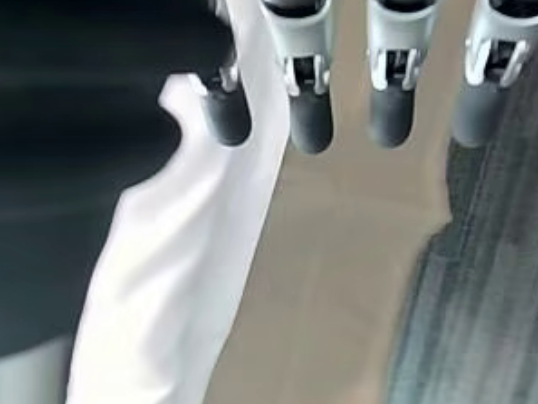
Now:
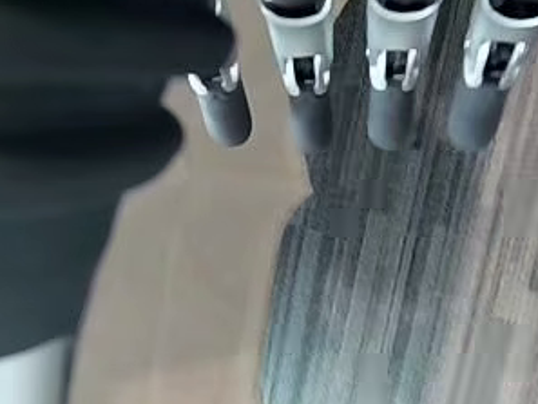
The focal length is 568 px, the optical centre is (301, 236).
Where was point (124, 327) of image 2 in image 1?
[263, 337]
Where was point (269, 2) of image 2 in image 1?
on the gripper
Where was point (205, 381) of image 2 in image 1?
[331, 397]
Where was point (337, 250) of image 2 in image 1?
[462, 278]
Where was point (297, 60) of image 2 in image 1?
on the gripper
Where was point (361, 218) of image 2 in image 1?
[490, 246]
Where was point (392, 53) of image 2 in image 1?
on the gripper
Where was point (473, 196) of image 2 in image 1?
out of view
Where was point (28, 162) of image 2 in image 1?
on the gripper
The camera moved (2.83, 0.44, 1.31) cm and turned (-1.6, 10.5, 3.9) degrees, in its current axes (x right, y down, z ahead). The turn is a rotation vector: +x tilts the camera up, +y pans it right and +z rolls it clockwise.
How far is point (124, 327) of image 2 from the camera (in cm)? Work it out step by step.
Match in image 1: (263, 337)
Lens distortion: small
With the camera's turn undone = (263, 337) rotated by (1.6, -10.5, -3.9) degrees = (163, 329)
Shift in x = 163 - 124 = 39 px
Pixels from centre = 163 - 301 = -138 px
Depth = (focal length * move right - pixels from centre * move ahead) / shift = (568 * 2.83 - (-138) * 1.31) / 39 = (1607.44 - (-180.78)) / 39 = 1788.22 / 39 = 45.9 cm
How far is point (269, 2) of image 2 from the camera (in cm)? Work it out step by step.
Match in image 1: it moves with the camera, so can't triangulate
Estimated depth ~ 13.6 cm
